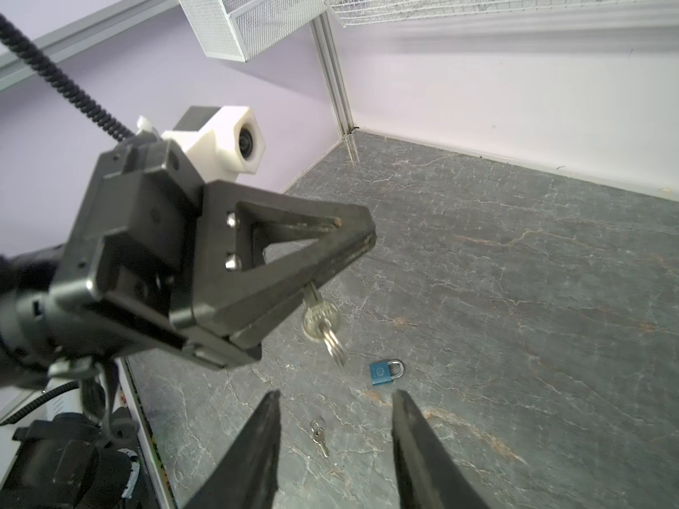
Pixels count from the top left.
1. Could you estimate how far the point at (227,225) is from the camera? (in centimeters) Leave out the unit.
12.4
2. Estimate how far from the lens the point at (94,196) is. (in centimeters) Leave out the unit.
10.0
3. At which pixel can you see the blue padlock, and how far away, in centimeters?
(384,373), 36.7 cm
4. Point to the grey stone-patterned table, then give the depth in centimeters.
(541,286), 38.5 cm
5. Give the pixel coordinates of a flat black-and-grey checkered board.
not in the image
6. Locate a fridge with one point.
no fridge visible
